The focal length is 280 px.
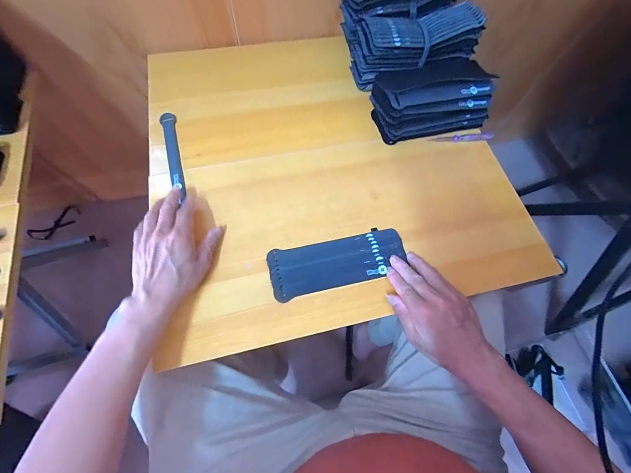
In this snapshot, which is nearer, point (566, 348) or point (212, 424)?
point (212, 424)

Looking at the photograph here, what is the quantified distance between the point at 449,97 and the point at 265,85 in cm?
34.1

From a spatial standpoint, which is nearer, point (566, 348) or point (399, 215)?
point (399, 215)

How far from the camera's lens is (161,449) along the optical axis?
355 mm

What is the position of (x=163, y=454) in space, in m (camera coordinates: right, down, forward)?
(-0.190, 0.272, 0.354)

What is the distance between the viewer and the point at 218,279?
394 millimetres

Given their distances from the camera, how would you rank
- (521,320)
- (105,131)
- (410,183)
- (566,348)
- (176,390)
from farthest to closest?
(521,320), (566,348), (105,131), (410,183), (176,390)

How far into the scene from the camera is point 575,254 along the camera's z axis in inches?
38.49

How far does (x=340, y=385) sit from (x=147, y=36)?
0.953m

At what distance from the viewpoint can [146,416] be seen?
0.364 metres

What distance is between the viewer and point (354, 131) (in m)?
0.523

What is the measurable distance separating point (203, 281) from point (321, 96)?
1.349 ft

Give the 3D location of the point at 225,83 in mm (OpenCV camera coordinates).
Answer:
(-176, -299, 553)

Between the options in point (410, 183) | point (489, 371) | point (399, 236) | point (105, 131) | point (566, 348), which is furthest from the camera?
point (566, 348)

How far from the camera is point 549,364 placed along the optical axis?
80.7 cm

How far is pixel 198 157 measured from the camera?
483mm

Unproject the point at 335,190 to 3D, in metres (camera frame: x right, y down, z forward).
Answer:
(0.033, -0.076, 0.465)

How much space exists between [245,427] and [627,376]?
109.4 cm

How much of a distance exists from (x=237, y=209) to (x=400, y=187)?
26.9 centimetres

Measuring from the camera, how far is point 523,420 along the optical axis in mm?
319

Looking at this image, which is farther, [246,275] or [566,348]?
[566,348]

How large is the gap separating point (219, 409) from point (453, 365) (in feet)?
1.039

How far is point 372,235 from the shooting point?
0.437 meters
